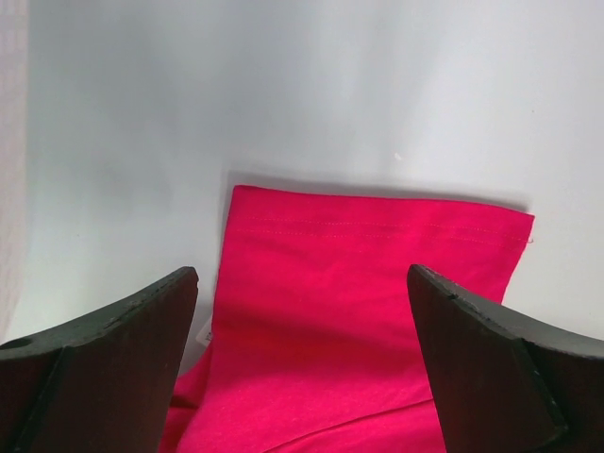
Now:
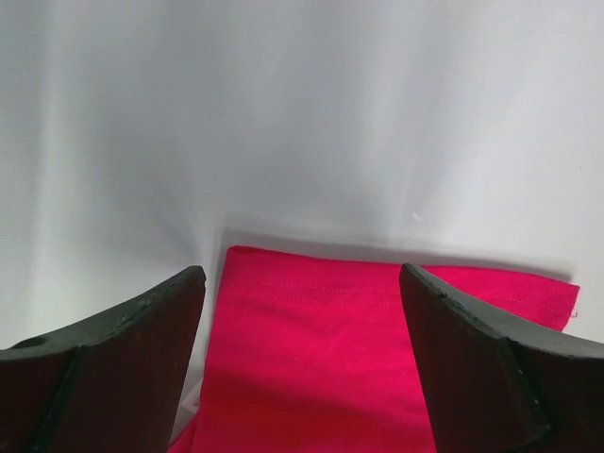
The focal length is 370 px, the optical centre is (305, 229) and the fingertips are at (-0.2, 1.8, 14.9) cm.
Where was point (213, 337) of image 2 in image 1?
[221, 273]
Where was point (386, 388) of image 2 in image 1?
[376, 315]
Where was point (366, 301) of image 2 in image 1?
[355, 233]
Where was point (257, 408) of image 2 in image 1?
[262, 339]
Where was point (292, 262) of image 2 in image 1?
[289, 199]
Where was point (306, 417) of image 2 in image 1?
[306, 346]
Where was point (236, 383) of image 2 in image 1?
[243, 316]
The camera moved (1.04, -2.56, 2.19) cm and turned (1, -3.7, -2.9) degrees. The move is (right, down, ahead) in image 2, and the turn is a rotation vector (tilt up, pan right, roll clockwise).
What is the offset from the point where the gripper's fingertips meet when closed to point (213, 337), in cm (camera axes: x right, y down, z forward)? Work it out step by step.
Same point in image 1: (221, 273)
Lens distortion: small
Corrected for the turn = (221, 273) rotated by (-1, 3.7, 2.9) degrees = (243, 275)
Shift in y = 275 − 337 = -62 px
Pixels from centre = 275 − 229 = 46 px
Depth = (focal length × move down − pixels from centre × move ahead) ÷ shift = (370 × (-2.56) − 46 × 2.19) ÷ (-62) = (-947.2 − 100.74) ÷ (-62) = -1047.94 ÷ (-62) = 16.9 cm
Right of the camera = (x − centre x) × depth ÷ focal length = (213 − 305) × 16.9 ÷ 370 = -4.2 cm
Down from the camera = (y − centre y) × depth ÷ focal length = (337 − 229) × 16.9 ÷ 370 = 4.9 cm
Offset = (right, down, depth) − fingertips = (-4.2, 4.9, 16.9) − (-0.2, 1.8, 14.9) = (-4.0, 3.1, 2.0) cm
Would the fingertips close on that exact spot? no
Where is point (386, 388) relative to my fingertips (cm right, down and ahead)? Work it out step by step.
Same point in image 1: (376, 315)
Lens distortion: small
Corrected for the turn = (376, 315) rotated by (-1, 3.7, 2.9) degrees = (397, 327)
Shift in y = 327 − 388 = -61 px
Pixels from centre = 327 − 229 = 98 px
Depth = (focal length × move down − pixels from centre × move ahead) ÷ shift = (370 × (-2.56) − 98 × 2.19) ÷ (-61) = (-947.2 − 214.62) ÷ (-61) = -1161.82 ÷ (-61) = 19.0 cm
Right of the camera = (x − centre x) × depth ÷ focal length = (386 − 305) × 19.0 ÷ 370 = 4.2 cm
Down from the camera = (y − centre y) × depth ÷ focal length = (388 − 229) × 19.0 ÷ 370 = 8.2 cm
Offset = (right, down, depth) − fingertips = (4.2, 8.2, 19.0) − (-0.2, 1.8, 14.9) = (4.4, 6.4, 4.1) cm
Would the fingertips close on that exact spot? no
